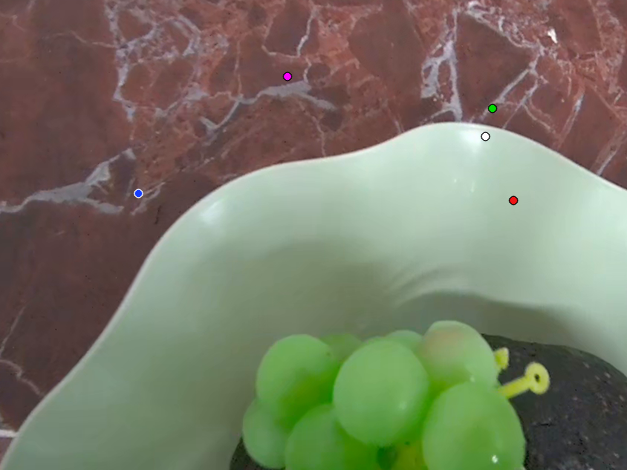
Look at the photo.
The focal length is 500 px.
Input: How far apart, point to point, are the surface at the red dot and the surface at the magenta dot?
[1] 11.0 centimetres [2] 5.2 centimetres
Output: 1
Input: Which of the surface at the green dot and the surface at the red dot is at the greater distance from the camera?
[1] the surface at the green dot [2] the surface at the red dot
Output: 1
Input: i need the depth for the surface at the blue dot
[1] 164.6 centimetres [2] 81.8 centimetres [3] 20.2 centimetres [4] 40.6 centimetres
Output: 3
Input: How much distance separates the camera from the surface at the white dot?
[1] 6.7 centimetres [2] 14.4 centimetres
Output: 2
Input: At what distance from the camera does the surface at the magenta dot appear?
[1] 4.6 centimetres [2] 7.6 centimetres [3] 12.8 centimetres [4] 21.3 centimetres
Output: 4
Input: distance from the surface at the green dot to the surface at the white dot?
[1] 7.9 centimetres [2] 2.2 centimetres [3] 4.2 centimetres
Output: 1
